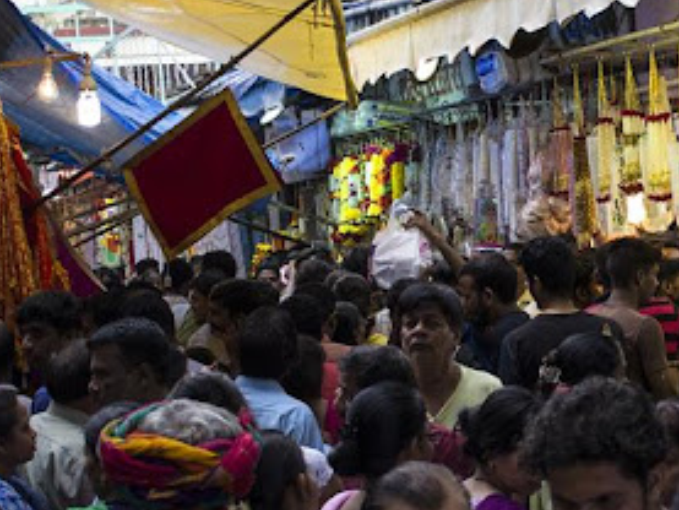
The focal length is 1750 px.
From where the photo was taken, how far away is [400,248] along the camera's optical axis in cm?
1242

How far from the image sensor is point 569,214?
12000 mm

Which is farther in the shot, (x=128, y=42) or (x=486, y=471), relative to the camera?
(x=128, y=42)

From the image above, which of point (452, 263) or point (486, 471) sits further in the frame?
point (452, 263)

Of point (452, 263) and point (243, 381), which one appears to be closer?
point (243, 381)

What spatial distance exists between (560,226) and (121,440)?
8.64 metres

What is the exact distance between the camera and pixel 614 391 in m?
3.27

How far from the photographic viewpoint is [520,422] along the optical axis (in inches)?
161

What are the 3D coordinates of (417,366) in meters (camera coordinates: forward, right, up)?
(5.96, 0.27, -0.38)

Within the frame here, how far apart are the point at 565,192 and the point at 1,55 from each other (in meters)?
3.97

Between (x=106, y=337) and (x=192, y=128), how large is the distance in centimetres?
474

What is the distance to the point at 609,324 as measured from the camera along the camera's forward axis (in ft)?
22.0

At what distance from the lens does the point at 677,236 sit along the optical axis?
11387 mm

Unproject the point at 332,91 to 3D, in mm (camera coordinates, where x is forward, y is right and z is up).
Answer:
(10484, -42, 974)

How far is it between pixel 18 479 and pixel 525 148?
764 centimetres

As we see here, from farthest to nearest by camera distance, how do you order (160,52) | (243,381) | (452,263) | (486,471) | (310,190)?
(160,52), (310,190), (452,263), (243,381), (486,471)

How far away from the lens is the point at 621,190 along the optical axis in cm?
1124

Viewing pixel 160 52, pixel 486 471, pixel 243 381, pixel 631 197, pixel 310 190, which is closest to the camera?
pixel 486 471

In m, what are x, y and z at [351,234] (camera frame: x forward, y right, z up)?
(17.09, 0.12, 0.20)

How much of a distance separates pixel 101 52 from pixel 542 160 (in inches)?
778

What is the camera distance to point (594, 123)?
12.0 m

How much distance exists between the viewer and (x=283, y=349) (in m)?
5.99

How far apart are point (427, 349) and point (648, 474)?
2757 millimetres
